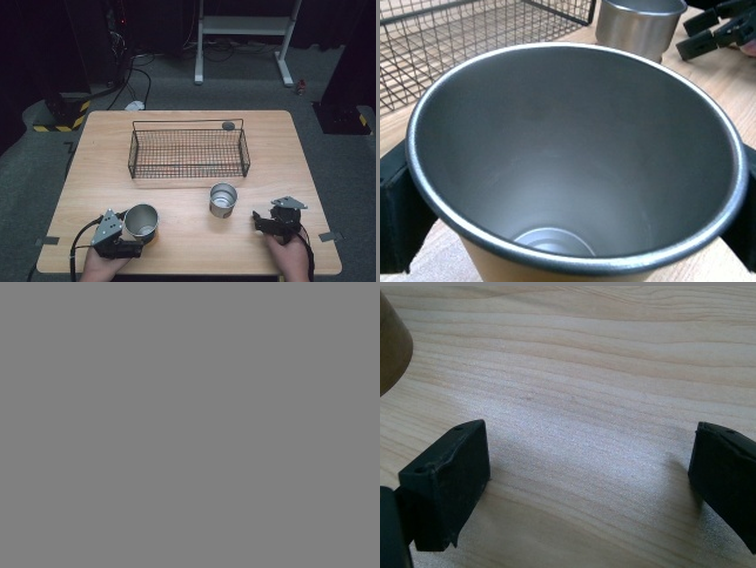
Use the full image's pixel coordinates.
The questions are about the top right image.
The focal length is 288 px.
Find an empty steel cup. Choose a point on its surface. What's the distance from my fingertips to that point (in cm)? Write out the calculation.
Where the fingertips would meet: at (561, 142), depth ≈ 11.4 cm
Empty steel cup: at (574, 164), depth ≈ 13.0 cm
Forward = object depth − fingertip depth = 13.0 − 11.4 = 1.6 cm
Right of the fingertips ≈ 0.7 cm
Down from the fingertips ≈ 1.1 cm
Total distance = √(forward² + right² + down²) = √(1.6² + 0.7² + 1.1²) = 2.1 cm
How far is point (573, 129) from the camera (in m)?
0.118
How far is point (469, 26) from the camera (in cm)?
38.6
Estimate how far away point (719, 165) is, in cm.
6.7
